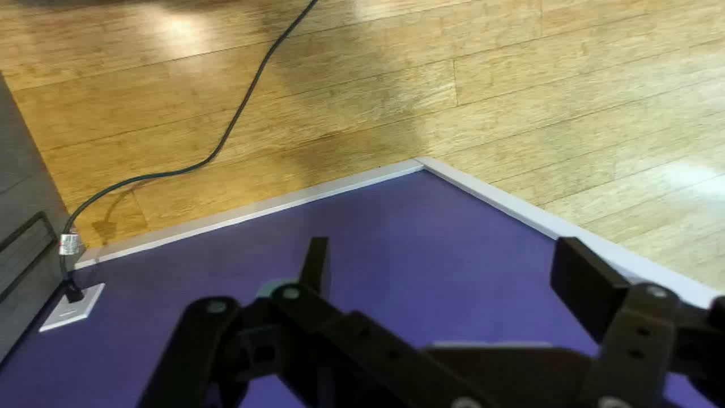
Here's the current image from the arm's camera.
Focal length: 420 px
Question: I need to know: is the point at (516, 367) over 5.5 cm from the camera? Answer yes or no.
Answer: yes

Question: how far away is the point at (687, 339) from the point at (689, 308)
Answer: approx. 0.8 cm

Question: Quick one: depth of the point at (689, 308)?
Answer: approx. 11.4 cm

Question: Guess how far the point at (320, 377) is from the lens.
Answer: approx. 9.7 cm

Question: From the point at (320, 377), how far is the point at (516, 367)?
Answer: approx. 4.4 cm

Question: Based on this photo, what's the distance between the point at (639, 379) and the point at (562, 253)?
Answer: approx. 8.4 cm

